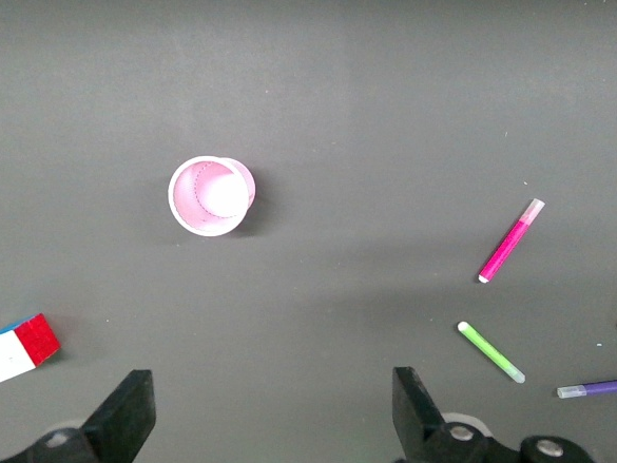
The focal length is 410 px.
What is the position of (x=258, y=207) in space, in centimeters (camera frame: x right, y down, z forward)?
(-6.7, -3.3, 55.5)

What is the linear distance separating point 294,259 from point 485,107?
32.2 cm

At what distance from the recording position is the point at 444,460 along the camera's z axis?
9.4 cm

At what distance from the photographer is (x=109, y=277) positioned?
0.572m

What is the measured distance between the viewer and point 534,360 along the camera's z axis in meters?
0.607

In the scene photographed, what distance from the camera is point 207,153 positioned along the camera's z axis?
21.27 inches

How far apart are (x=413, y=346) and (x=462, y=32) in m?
0.428

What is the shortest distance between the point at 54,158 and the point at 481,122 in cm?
56.8

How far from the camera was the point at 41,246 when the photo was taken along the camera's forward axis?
561 mm

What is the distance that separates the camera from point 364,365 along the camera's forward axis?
0.604m

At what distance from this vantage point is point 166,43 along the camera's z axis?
51.3cm

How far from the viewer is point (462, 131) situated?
0.541 metres

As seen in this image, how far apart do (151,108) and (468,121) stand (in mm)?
414

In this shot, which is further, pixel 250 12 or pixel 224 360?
pixel 224 360

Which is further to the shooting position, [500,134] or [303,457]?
[303,457]

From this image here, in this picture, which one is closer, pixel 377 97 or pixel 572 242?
pixel 377 97

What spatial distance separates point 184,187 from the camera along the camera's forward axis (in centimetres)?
48.7

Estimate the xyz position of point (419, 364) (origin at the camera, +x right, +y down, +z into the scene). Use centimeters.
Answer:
(16.5, 19.8, 60.5)

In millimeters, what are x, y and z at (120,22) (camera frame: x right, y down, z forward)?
(-235, -261, 508)

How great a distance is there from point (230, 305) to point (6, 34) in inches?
17.68

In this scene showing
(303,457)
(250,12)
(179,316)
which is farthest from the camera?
(303,457)

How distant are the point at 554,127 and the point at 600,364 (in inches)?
14.23

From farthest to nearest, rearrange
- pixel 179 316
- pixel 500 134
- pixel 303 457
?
pixel 303 457 → pixel 179 316 → pixel 500 134
